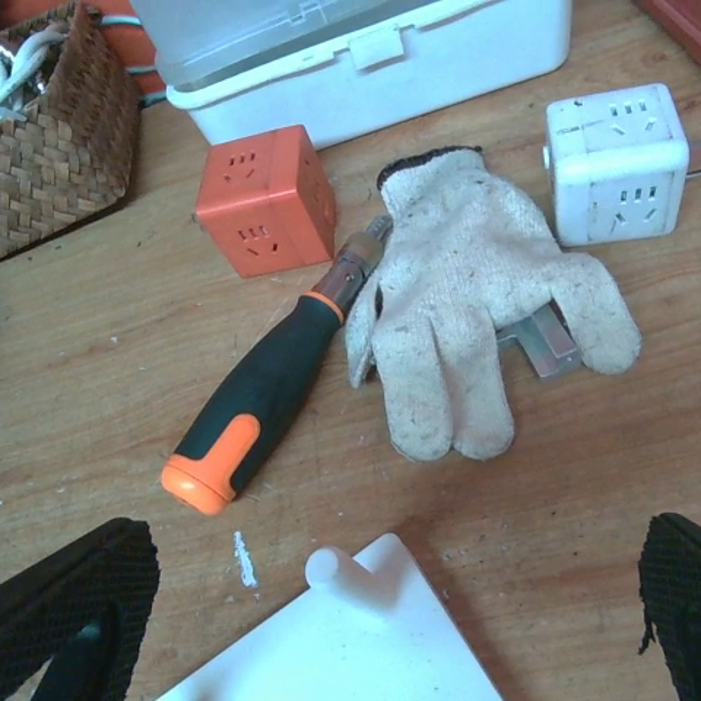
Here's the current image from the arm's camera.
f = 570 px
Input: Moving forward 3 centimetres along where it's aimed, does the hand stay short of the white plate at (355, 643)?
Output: yes
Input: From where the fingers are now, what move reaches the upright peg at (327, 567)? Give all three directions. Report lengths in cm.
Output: Estimate: 2.1 centimetres left, 6.0 centimetres down and 4.8 centimetres forward.
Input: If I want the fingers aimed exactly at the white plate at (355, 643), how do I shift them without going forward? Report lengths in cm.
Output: Move 1.6 centimetres left and 11.9 centimetres down to align with the white plate at (355, 643).
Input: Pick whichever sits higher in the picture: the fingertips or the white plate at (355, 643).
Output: In the picture, the fingertips appear higher than the white plate at (355, 643).
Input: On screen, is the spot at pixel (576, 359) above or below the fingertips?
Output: The spot at pixel (576, 359) appears above the fingertips in the picture.
